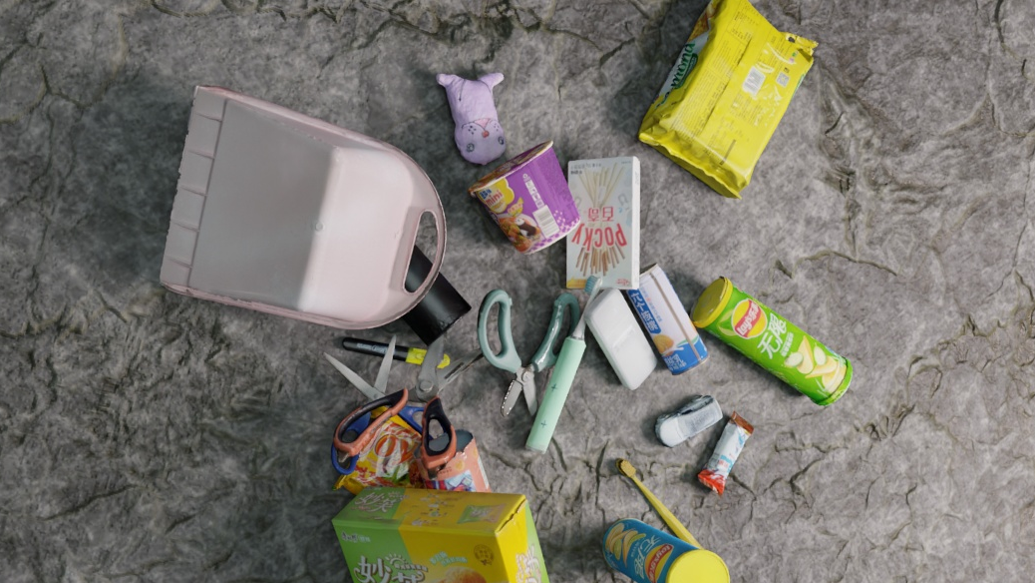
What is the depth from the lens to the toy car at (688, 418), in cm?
115.7
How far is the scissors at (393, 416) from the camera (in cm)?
99.7
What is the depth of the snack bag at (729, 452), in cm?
117.6
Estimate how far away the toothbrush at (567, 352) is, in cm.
109.1
